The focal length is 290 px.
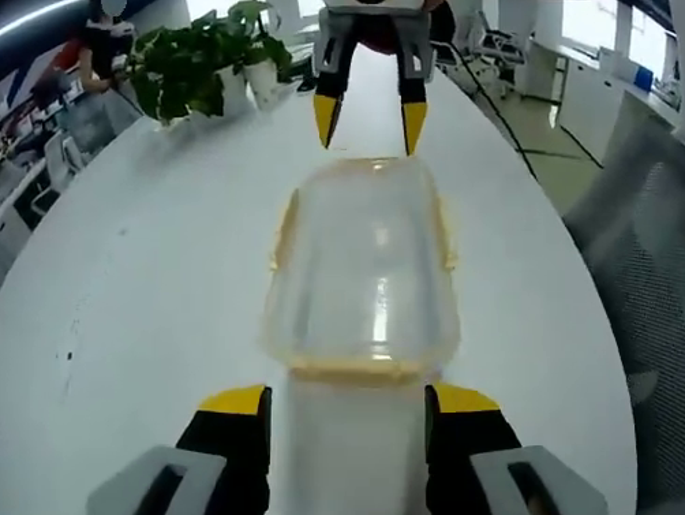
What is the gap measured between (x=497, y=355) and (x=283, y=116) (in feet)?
1.856

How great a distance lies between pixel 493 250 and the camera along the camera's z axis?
25.9 centimetres

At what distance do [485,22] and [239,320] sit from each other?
452.7 cm

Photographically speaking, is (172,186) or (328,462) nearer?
(328,462)

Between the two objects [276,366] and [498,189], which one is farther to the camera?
[498,189]

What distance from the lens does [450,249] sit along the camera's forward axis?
26.6 centimetres

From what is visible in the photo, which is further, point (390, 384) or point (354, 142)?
point (354, 142)

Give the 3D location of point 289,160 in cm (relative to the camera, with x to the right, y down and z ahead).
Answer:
(-8.0, -14.4, 41.2)

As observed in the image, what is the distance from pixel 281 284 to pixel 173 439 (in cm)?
17.4

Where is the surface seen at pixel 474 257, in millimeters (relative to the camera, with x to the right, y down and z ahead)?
(125, 0, 257)

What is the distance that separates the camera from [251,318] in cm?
24.5

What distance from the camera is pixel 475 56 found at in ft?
8.729

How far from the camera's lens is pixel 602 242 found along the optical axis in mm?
234

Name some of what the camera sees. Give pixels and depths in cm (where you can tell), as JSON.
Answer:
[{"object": "white table", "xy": [137, 290], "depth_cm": 28.4}, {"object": "clear plastic food container", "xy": [362, 269]}, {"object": "grey mesh office chair", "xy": [669, 276]}]

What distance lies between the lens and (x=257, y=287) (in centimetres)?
26.7

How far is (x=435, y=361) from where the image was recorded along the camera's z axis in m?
0.199

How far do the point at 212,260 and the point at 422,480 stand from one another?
0.286 meters

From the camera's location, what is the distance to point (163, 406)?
0.634ft
